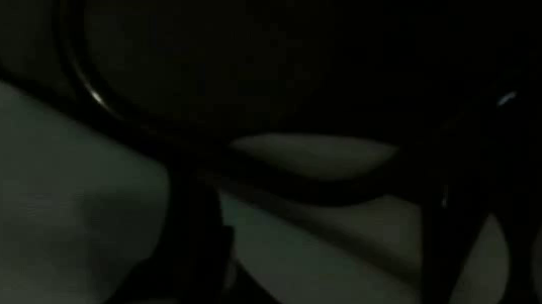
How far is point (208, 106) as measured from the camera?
0.177 m

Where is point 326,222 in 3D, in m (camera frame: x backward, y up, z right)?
(-0.185, -0.018, 0.014)

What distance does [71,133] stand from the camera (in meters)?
0.173

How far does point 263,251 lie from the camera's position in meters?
0.184

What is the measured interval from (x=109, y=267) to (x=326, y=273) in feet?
0.177

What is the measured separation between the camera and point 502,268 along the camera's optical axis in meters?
0.189

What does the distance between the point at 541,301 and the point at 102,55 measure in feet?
0.420

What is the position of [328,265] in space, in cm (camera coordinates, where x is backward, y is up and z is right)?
(-18.7, -2.9, 1.5)

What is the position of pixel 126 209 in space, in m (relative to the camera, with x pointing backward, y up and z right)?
(-0.178, -0.014, -0.034)

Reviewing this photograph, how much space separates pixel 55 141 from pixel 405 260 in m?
0.091

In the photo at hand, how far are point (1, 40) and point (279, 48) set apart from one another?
0.063 metres

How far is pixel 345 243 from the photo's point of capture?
0.615 ft

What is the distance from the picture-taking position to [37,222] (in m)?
0.178

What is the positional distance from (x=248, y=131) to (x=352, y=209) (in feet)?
0.106

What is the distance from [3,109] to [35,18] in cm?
2.2

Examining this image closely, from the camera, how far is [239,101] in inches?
6.94

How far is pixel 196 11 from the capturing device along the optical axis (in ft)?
0.554

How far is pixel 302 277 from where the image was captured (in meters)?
0.188
